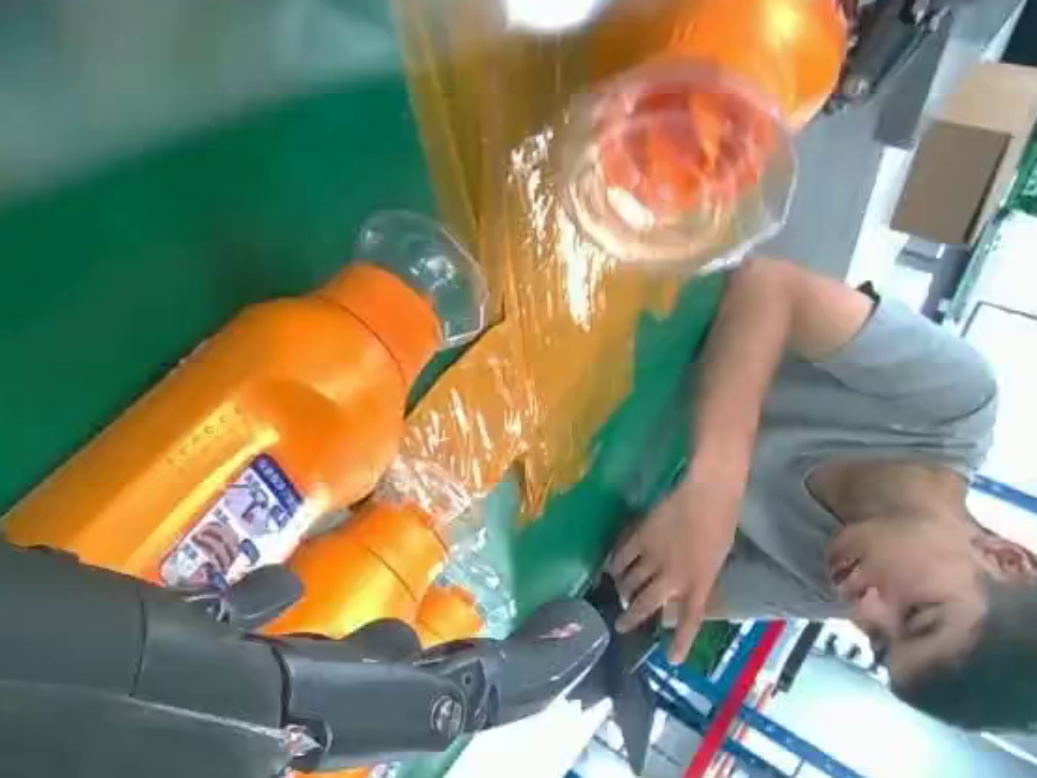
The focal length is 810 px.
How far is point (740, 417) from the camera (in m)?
0.746
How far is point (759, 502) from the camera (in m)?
0.933
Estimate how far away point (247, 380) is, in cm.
24.6
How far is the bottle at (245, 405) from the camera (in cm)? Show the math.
True size ≈ 6.6 cm
Opposite edges: (200, 348), (328, 509)
Apparent size = √((328 - 200)² + (509 - 348)²) = 206 px
Distance = focal length · true size / apparent size = 810 · 6.6 / 206 = 26.0 cm
